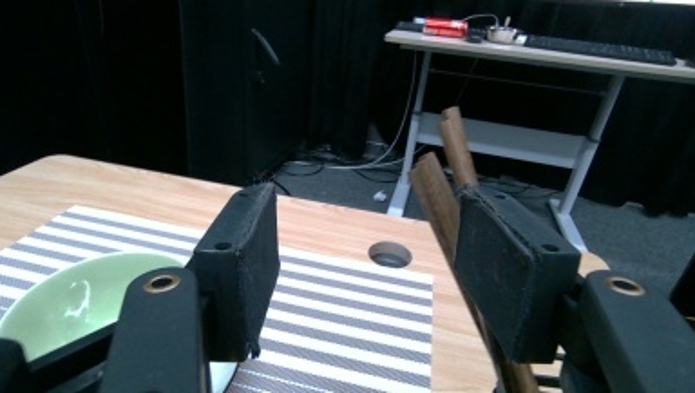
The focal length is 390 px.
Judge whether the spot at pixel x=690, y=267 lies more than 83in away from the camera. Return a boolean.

false

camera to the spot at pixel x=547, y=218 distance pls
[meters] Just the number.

1.840

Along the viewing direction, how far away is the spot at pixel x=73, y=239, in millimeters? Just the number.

426

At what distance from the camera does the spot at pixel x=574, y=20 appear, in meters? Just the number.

1.651

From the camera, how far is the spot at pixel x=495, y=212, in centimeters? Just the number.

8.9

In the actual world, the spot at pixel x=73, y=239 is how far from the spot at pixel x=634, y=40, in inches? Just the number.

79.7

